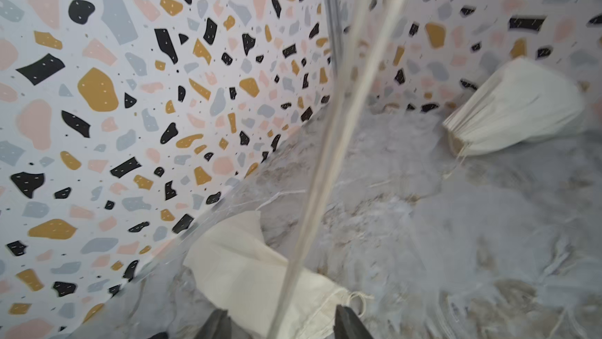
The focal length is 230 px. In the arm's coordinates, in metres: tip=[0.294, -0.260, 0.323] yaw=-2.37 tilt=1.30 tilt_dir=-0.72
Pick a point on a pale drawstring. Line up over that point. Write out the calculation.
Pale drawstring: at (353, 295)
Where the gripper would land: below the image
Error right in the image ≈ 0.038 m
Error up in the image ≈ 0.133 m
Image right, in the arm's axes = (cos(yaw), sin(yaw)) = (cos(-2.37), sin(-2.37)) = (-0.717, -0.697)
Image up, in the arm's axes = (-sin(yaw), cos(yaw)) = (0.697, -0.717)
Move = error right × image right + error up × image up = 0.038 × (-0.717, -0.697) + 0.133 × (0.697, -0.717) = (0.065, -0.122) m
New position = tip + move = (0.294, -0.260) + (0.065, -0.122) = (0.359, -0.382) m
Length of the move = √(0.065² + (-0.122)²) = 0.138 m
Lined up already (within 0.02 m)? 0.138 ≥ 0.02, so no
